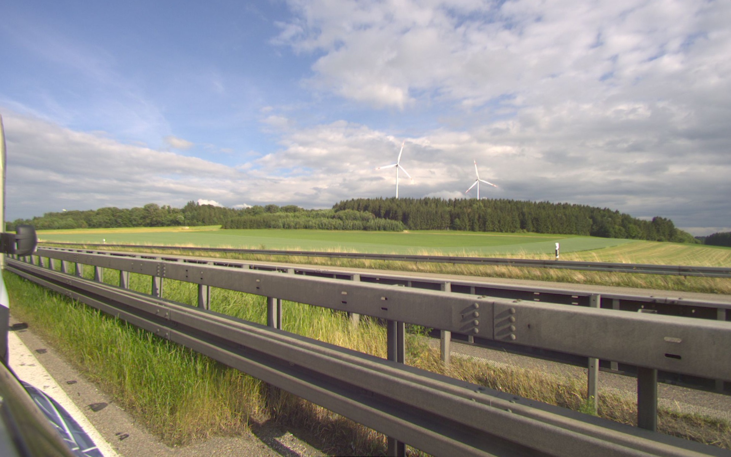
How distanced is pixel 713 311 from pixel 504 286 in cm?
503

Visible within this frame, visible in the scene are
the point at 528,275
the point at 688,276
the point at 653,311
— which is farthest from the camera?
the point at 528,275

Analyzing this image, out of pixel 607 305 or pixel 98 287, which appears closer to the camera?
pixel 98 287

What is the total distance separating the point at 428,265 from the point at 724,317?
11068mm

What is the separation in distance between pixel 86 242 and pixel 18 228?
67.8m

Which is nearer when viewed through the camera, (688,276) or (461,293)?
(461,293)

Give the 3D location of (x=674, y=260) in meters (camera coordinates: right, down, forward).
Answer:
(10.60, 1.10, 12.79)

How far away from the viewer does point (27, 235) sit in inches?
175

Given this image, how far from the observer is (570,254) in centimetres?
1500

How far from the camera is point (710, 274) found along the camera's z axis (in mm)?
11488

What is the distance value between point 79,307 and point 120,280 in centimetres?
100

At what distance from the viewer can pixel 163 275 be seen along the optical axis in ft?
14.2

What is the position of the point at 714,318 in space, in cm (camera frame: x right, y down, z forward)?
(696, 175, 745)

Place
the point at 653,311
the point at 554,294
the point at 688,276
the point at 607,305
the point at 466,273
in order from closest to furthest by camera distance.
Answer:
the point at 653,311, the point at 607,305, the point at 554,294, the point at 688,276, the point at 466,273

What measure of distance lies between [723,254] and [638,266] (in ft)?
6.88

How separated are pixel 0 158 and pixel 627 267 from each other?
1615cm

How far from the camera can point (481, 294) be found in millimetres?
10686

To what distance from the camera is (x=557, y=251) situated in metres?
14.3

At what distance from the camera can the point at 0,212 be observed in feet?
17.4

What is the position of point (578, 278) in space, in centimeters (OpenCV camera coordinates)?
(781, 178, 1358)

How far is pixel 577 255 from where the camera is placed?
15.1 metres

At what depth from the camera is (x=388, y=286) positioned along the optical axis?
1245 centimetres
